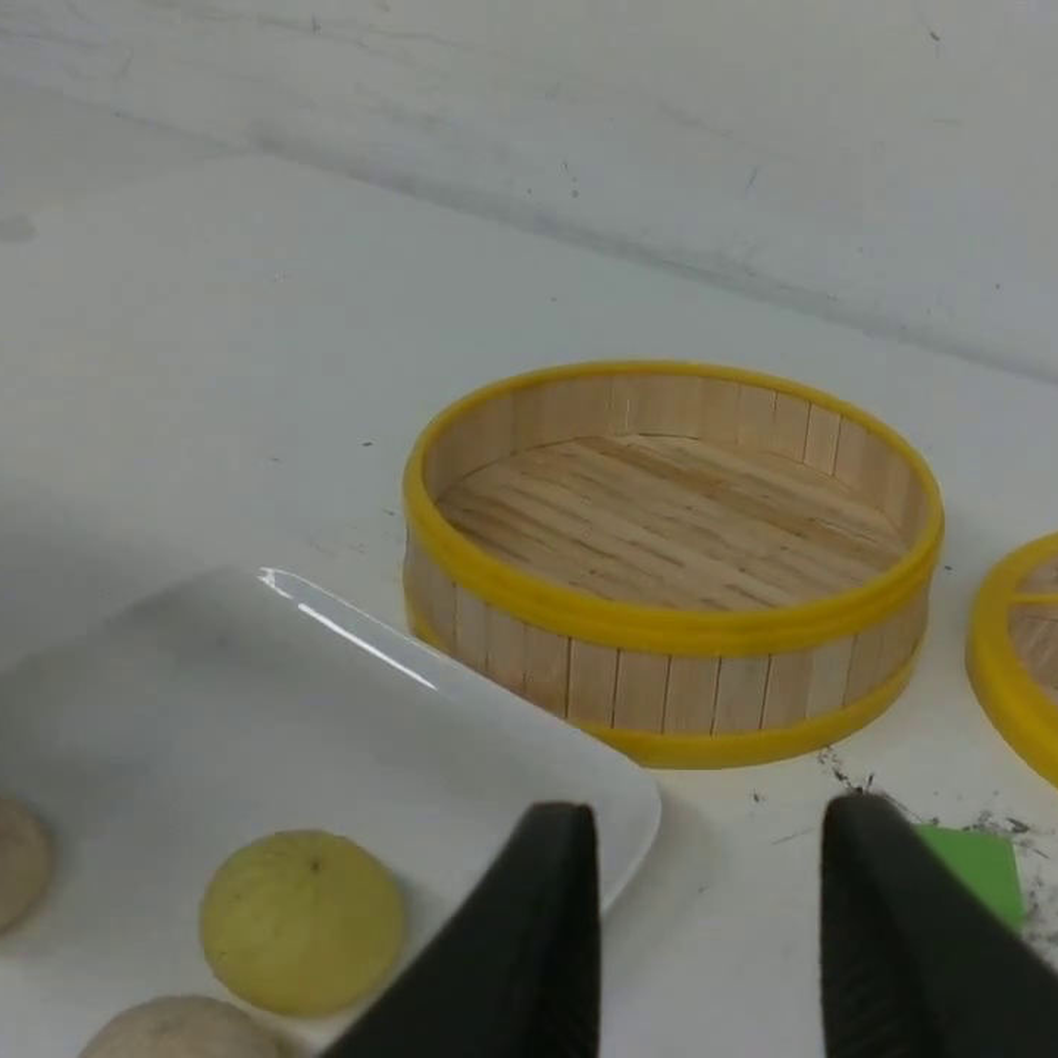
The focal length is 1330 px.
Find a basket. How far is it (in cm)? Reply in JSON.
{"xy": [676, 516], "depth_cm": 59.1}
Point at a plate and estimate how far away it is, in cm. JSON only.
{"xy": [246, 714], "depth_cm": 49.0}
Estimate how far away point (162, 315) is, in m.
0.816
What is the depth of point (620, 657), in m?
0.464
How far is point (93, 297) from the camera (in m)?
0.833
